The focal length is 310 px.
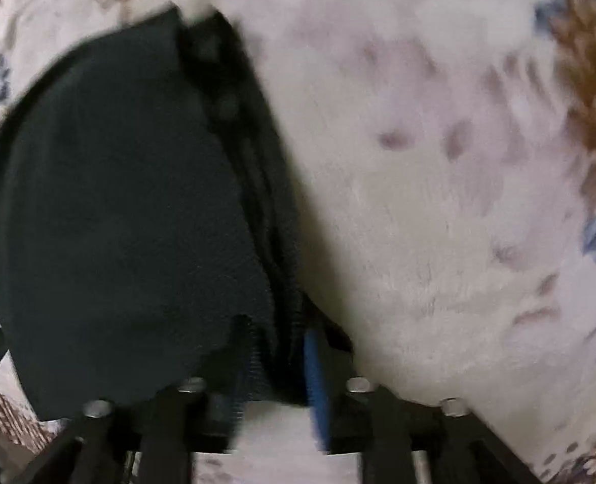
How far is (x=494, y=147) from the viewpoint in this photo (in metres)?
0.10

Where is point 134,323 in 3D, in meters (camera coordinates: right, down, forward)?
(-0.083, 0.042, 0.140)

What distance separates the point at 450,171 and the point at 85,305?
195 millimetres

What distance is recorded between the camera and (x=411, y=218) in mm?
118

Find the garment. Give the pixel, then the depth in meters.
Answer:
(115, 215), 0.137 meters

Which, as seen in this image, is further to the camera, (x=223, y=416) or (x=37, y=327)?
(x=37, y=327)

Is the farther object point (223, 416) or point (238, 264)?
point (238, 264)

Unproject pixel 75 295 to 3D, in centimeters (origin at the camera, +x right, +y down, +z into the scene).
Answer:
(-12.9, 3.1, 14.7)

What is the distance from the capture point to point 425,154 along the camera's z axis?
112mm

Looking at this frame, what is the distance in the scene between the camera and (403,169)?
116 millimetres

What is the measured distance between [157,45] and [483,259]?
179 mm

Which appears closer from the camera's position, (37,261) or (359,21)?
(359,21)

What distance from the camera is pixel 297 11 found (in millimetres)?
113

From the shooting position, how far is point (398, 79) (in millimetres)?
109

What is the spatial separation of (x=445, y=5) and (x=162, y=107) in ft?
0.45

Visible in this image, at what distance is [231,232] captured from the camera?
4.96 inches

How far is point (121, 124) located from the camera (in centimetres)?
13.1

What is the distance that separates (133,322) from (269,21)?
16.1 centimetres
